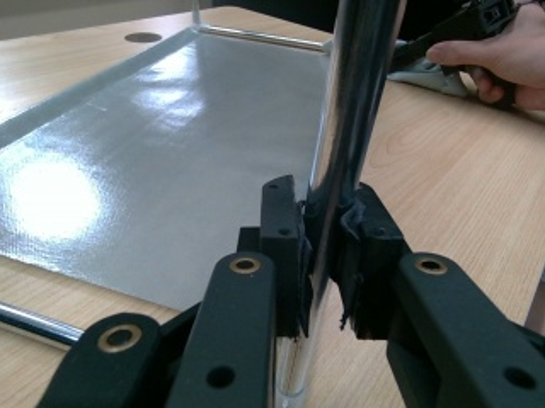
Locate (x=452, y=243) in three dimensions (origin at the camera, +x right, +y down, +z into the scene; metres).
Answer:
(0.111, 0.025, 0.227)

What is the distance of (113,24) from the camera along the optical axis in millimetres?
548

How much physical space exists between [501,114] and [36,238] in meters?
0.435

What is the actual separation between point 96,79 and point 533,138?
1.422 ft

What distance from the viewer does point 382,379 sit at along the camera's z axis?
0.157 meters

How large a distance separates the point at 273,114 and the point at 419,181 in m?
0.148

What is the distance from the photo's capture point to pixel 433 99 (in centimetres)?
40.8

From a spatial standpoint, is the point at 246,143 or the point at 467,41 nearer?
the point at 246,143

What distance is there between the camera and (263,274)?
0.234 feet

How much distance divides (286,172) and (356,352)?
145 mm

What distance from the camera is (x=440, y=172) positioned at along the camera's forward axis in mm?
289

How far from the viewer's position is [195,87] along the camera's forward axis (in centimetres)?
38.5

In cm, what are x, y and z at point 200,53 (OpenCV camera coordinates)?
(-9.1, -19.1, 46.8)

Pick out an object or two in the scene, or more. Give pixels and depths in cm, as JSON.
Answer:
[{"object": "chrome corner post", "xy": [343, 143], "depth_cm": 8.0}]

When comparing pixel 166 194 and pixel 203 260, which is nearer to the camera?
pixel 203 260

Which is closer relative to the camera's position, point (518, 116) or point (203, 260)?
point (203, 260)

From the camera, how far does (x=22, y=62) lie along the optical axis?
1.338 ft

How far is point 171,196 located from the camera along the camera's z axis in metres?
0.246
